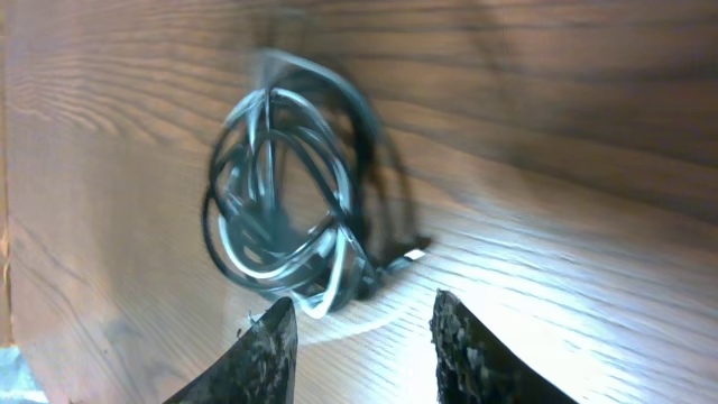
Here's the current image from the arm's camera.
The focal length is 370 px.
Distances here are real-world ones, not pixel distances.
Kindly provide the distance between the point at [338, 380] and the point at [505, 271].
11.0 cm
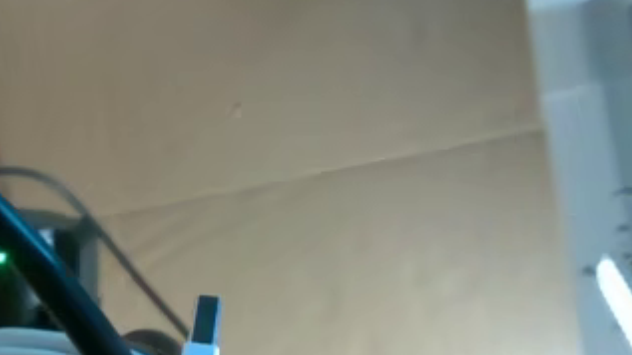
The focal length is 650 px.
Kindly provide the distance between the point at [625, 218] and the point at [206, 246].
296.3 cm
